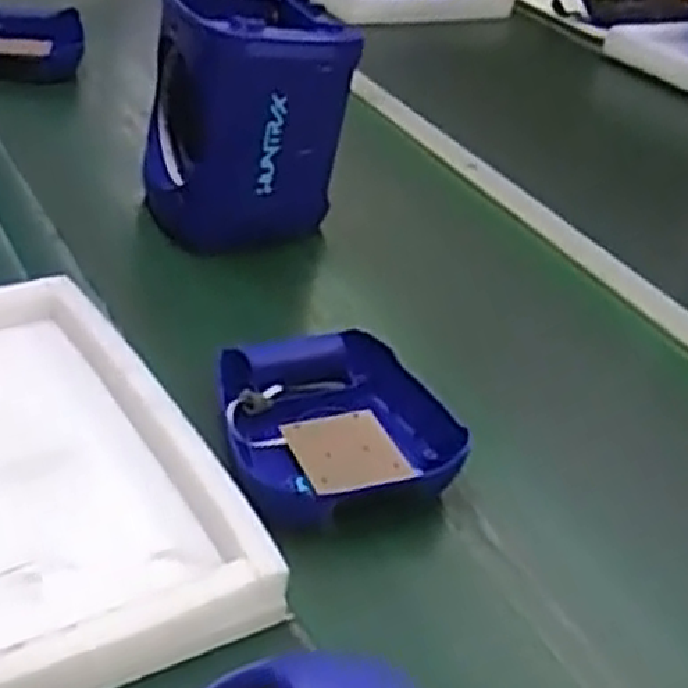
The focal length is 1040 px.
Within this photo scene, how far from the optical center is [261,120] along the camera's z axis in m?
0.95

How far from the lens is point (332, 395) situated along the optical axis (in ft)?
2.65

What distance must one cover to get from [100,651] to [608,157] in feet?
4.90

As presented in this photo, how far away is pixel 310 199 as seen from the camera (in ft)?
3.36

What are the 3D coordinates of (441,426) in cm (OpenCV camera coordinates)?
(7.5, 6.3, 81.6)

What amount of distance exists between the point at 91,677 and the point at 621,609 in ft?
1.98

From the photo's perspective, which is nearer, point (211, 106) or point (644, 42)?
point (211, 106)

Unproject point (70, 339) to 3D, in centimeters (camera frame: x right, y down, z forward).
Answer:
(-21.0, -0.3, 78.3)

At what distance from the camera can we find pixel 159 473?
688 mm

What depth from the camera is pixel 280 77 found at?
36.86 inches

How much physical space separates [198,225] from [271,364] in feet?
0.79

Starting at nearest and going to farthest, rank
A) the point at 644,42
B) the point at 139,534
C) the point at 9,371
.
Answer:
the point at 139,534, the point at 9,371, the point at 644,42

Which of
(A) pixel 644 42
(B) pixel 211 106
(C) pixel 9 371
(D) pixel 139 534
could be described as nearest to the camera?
(D) pixel 139 534

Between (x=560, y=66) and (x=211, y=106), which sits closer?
(x=211, y=106)

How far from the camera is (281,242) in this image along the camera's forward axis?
103.7cm

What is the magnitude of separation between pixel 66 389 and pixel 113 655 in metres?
0.25

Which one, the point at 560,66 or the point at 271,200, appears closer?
the point at 271,200

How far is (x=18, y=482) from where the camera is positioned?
66.4 centimetres

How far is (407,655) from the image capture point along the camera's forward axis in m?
0.66

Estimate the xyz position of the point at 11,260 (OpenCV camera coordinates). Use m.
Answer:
(-0.315, -0.079, 0.964)

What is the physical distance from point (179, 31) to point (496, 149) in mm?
1019

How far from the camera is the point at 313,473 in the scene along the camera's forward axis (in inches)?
29.14

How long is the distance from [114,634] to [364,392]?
0.33 metres
